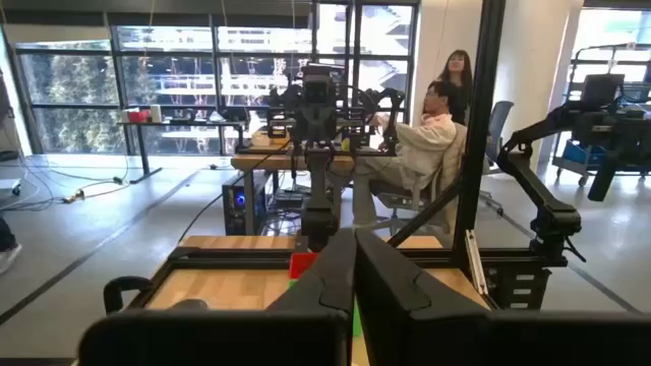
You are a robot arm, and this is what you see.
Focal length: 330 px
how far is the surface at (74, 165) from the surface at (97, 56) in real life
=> approx. 150.1 cm
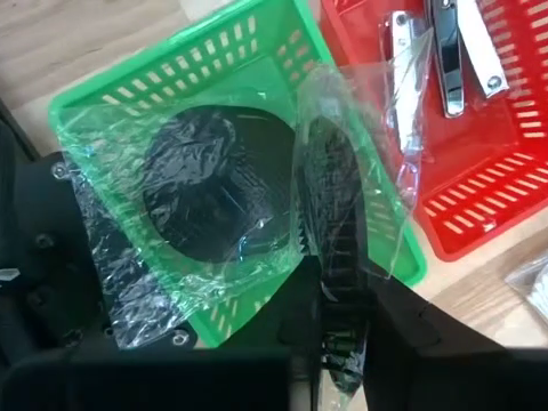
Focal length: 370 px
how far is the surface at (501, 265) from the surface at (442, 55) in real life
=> approx. 15.2 cm
